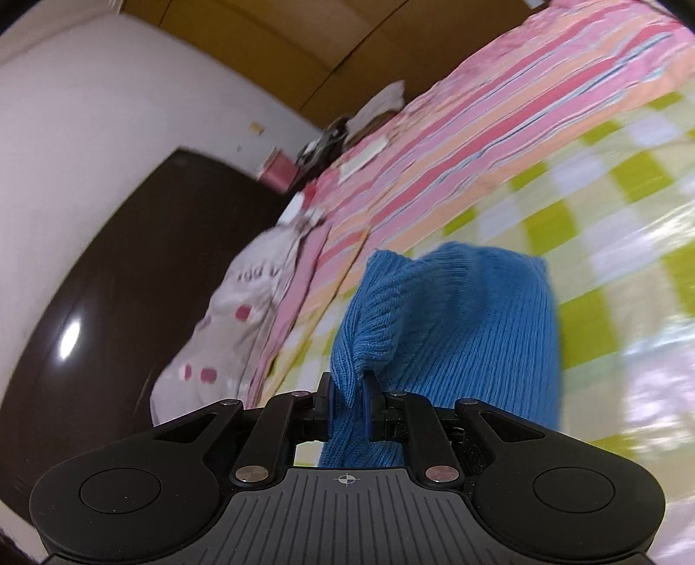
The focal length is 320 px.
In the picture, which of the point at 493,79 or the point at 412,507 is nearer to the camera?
the point at 412,507

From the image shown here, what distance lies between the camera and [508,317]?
0.656 ft

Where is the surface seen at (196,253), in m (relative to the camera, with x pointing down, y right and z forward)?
(-0.168, -0.540, 1.053)

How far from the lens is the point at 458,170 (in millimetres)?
477

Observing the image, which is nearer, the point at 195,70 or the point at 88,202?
the point at 88,202

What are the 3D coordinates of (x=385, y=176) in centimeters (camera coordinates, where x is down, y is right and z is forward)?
(-29.3, 8.8, 72.6)

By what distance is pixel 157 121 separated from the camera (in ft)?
4.08

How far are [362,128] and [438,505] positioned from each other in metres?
1.34

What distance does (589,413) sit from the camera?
160 millimetres

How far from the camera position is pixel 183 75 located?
1451mm

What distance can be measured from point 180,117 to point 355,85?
3.618 ft

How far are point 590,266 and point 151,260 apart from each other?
3.732 feet

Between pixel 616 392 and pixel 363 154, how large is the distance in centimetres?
102.2

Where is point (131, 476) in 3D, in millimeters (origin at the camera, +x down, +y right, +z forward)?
(35, -44, 47)

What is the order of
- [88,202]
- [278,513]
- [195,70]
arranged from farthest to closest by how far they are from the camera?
[195,70]
[88,202]
[278,513]

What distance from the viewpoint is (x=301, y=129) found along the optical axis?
1992 mm

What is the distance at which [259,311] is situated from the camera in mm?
701

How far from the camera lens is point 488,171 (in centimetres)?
40.2

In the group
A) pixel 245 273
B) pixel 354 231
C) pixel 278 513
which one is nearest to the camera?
pixel 278 513

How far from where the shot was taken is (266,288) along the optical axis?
0.74m

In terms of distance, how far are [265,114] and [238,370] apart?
72.11 inches

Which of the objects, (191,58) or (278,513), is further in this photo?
(191,58)

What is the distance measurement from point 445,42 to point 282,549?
7.071 ft
